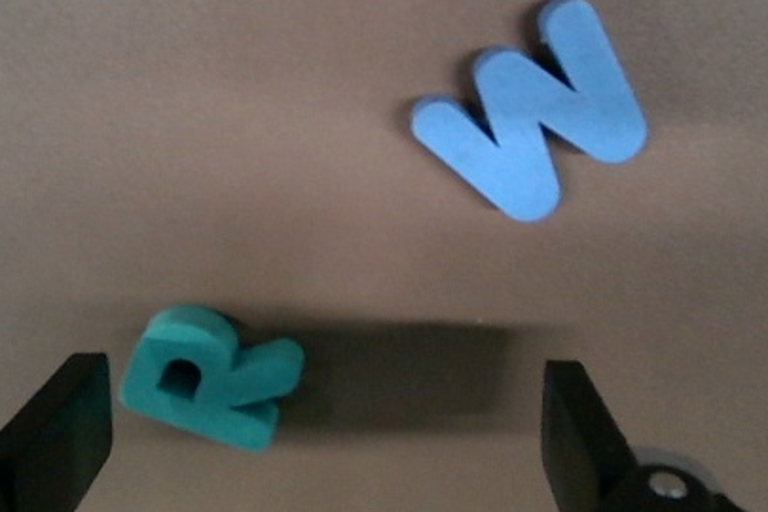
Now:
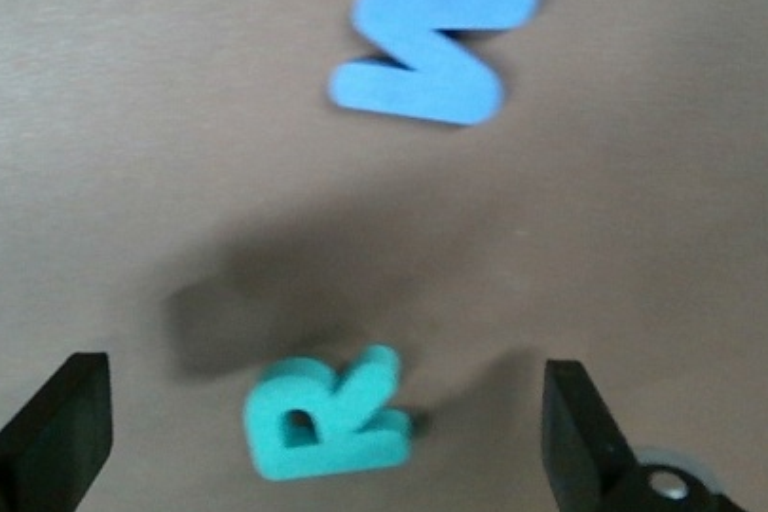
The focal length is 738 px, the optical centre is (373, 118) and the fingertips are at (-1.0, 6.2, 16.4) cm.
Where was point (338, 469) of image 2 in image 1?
[194, 430]
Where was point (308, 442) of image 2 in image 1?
[181, 393]
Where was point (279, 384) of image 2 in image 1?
[185, 329]
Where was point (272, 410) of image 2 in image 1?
[166, 349]
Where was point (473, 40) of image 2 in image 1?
[557, 146]
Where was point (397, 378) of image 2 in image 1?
[297, 380]
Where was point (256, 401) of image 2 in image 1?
[155, 332]
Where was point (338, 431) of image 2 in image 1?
[215, 399]
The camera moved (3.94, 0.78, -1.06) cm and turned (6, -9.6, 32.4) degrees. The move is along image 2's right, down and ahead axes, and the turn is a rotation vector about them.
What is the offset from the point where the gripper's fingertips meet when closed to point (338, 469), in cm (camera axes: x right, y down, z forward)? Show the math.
Same point in image 1: (194, 430)
Lens distortion: small
Without the rotation = (194, 430) rotated by (-6, 9.6, -32.4) degrees = (533, 536)
Disparity in x = 533 - 338 = 195 px
Pixels from centre = 533 - 373 = 160 px
Depth = (focal length * move right - pixels from centre * move ahead) / disparity = (738 * 3.94 - 160 * (-1.06)) / 195 = (2907.72 - (-169.6)) / 195 = 3077.32 / 195 = 15.8 cm
Right of the camera = (x - centre x) * depth / focal length = (338 - 373) * 15.8 / 738 = -0.7 cm
Down from the camera = (y - centre y) * depth / focal length = (469 - 118) * 15.8 / 738 = 7.5 cm
From the fingertips = (right, down, depth) - fingertips = (-0.7, 7.5, 15.8) - (-1.0, 6.2, 16.4) = (0.3, 1.3, -0.6) cm
Between the fingers? maybe
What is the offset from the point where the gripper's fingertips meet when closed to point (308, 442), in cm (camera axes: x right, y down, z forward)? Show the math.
Same point in image 1: (181, 393)
Lens distortion: small
Without the rotation = (181, 393) rotated by (-6, 9.6, -32.4) degrees = (500, 507)
Disparity in x = 500 - 308 = 192 px
Pixels from centre = 500 - 373 = 127 px
Depth = (focal length * move right - pixels from centre * move ahead) / disparity = (738 * 3.94 - 127 * (-1.06)) / 192 = (2907.72 - (-134.62)) / 192 = 3042.34 / 192 = 15.8 cm
Right of the camera = (x - centre x) * depth / focal length = (308 - 373) * 15.8 / 738 = -1.4 cm
Down from the camera = (y - centre y) * depth / focal length = (442 - 118) * 15.8 / 738 = 6.9 cm
From the fingertips = (right, down, depth) - fingertips = (-1.4, 6.9, 15.8) - (-1.0, 6.2, 16.4) = (-0.4, 0.7, -0.6) cm
Between the fingers? yes
